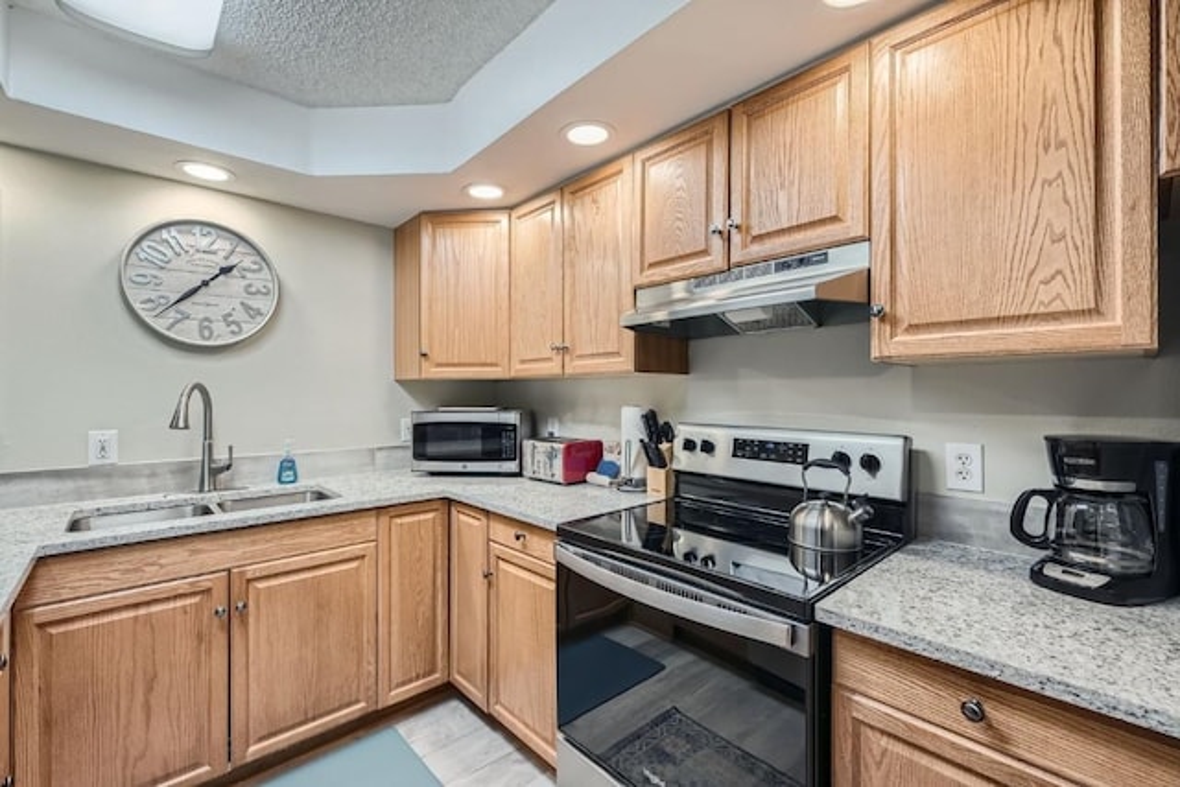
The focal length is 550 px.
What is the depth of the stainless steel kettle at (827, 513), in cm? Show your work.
Opposite edges: (828, 458), (828, 552)
Actual span ≈ 22.5 cm
Span in the image = 552 - 458 = 94 px
Distance = focal length * actual span / span in the image = 550 * 22.5 / 94 = 131.6 cm
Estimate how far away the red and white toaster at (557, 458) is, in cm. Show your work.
Opposite edges: (522, 454), (602, 459)
Actual span ≈ 33.1 cm
Span in the image = sqrt((602 - 522)^2 + (459 - 454)^2) = 80 px
Distance = focal length * actual span / span in the image = 550 * 33.1 / 80 = 227.6 cm
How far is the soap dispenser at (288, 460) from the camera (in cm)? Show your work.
Opposite edges: (287, 441), (287, 484)
Actual span ≈ 18.1 cm
Span in the image = 484 - 441 = 43 px
Distance = focal length * actual span / span in the image = 550 * 18.1 / 43 = 231.5 cm
